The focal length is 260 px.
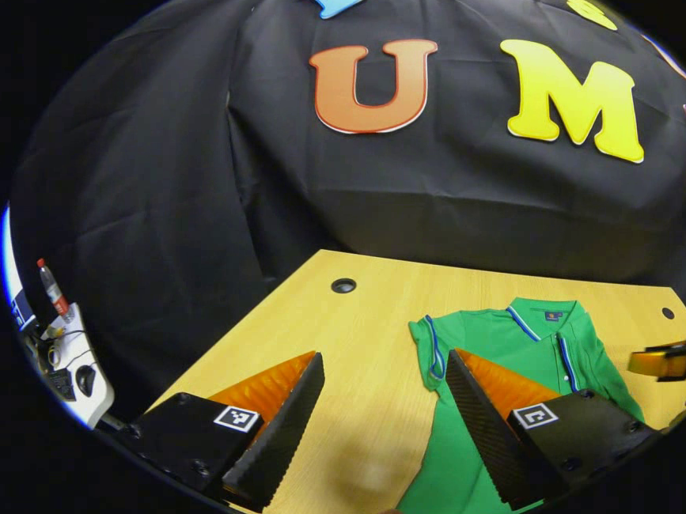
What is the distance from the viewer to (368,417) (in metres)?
0.253

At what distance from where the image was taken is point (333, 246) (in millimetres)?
670

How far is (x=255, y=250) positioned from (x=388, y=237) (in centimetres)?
42.2

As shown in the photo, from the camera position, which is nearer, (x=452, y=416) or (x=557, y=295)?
(x=452, y=416)

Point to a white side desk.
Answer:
[79, 364]

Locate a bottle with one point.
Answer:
(51, 286)

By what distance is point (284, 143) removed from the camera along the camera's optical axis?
0.558m

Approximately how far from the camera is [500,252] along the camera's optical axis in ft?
1.562

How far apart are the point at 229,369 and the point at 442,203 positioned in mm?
529

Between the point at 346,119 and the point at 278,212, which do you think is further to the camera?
the point at 278,212

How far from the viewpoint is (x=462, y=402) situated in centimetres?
10.2

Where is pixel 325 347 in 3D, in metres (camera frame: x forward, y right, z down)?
(0.377, -0.032, 0.161)

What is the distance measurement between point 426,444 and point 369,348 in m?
0.189

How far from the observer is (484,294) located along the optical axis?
1.446 ft

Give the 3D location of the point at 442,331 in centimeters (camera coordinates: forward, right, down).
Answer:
(36.8, 15.6, 13.9)

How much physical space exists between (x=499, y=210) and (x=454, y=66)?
0.373 metres

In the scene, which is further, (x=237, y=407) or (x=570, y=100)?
(x=570, y=100)

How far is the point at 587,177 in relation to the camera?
11.71 inches

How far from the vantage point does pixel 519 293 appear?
0.422 meters
